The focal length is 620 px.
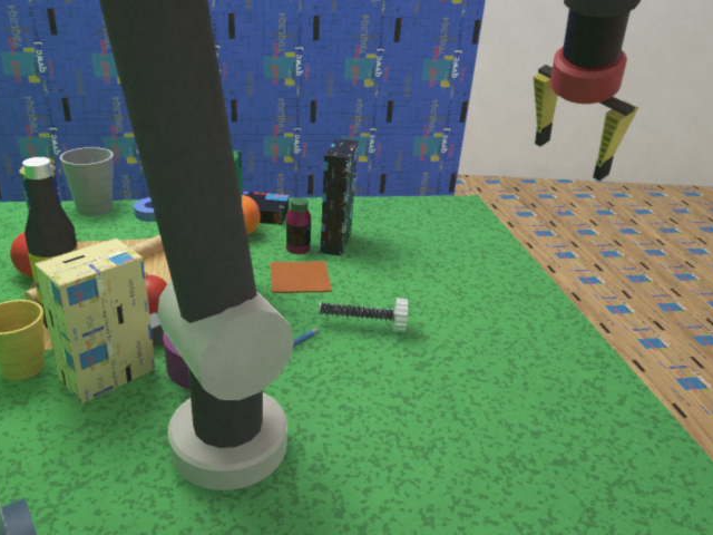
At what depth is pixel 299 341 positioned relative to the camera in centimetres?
83.2

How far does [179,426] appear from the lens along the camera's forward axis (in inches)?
25.25

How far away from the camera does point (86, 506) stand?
0.587 metres

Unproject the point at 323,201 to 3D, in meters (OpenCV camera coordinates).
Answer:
(-0.054, -0.109, 1.018)

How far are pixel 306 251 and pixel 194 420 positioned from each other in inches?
19.02

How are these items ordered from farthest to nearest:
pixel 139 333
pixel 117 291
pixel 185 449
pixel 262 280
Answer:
pixel 262 280, pixel 139 333, pixel 117 291, pixel 185 449

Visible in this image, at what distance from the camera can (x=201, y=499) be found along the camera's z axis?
60.6 centimetres

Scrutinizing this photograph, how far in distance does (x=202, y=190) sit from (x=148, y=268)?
55.7 centimetres

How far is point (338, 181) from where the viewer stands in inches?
39.24

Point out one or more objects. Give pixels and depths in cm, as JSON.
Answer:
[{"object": "tile", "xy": [300, 278], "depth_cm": 98.4}, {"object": "bolt", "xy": [355, 312], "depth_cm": 86.7}, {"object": "box", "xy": [338, 196], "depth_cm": 101.0}, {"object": "cup", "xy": [89, 180], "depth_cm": 108.8}]

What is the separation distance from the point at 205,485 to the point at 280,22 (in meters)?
0.953

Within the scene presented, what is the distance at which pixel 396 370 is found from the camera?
80.5cm

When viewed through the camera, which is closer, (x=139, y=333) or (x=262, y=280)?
(x=139, y=333)

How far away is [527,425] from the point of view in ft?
2.415

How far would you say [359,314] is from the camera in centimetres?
86.9

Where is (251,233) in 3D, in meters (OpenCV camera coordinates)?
(-0.190, -0.062, 1.114)

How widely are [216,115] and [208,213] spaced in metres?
0.077

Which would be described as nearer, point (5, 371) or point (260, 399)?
point (260, 399)
